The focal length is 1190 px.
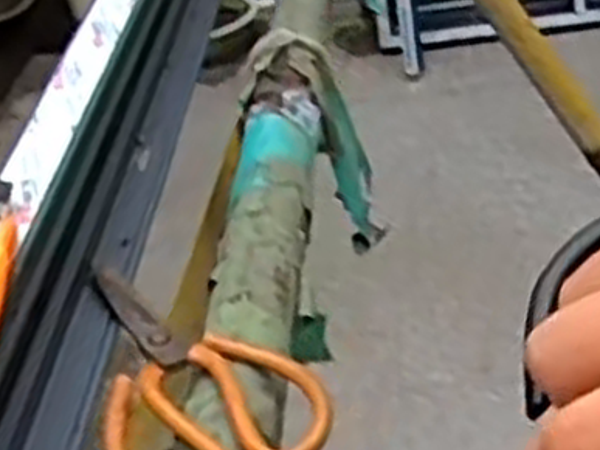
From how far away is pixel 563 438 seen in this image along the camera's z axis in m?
0.288

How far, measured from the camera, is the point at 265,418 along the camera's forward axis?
1.890 ft

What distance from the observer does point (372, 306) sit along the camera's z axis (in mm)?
2333

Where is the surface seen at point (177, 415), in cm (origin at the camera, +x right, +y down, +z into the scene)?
(-5.7, 8.8, 56.0)

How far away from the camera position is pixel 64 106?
2.340ft

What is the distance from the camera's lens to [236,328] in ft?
2.049

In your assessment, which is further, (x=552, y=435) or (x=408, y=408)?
(x=408, y=408)

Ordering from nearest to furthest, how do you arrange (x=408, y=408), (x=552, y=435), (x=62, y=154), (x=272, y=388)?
1. (x=552, y=435)
2. (x=272, y=388)
3. (x=62, y=154)
4. (x=408, y=408)

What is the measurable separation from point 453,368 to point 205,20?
132.1cm

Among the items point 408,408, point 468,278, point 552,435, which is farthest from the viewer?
point 468,278

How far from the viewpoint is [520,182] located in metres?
2.699

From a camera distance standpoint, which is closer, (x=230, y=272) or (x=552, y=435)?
(x=552, y=435)

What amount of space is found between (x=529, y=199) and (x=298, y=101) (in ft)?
6.113

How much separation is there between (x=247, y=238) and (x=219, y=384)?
134 mm

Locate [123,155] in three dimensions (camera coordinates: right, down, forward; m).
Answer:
(-0.113, -0.044, 0.765)

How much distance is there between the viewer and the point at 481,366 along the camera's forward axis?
2.225 m

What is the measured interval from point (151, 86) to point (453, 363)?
149.4 cm

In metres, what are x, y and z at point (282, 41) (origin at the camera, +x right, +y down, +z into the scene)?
(-0.013, -0.140, 0.903)

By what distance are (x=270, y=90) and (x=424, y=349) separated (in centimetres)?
148.9

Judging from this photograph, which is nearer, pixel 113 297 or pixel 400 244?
pixel 113 297

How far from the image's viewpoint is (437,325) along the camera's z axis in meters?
2.319

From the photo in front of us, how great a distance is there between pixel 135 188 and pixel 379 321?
1.579m

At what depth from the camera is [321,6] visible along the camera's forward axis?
3.210 feet
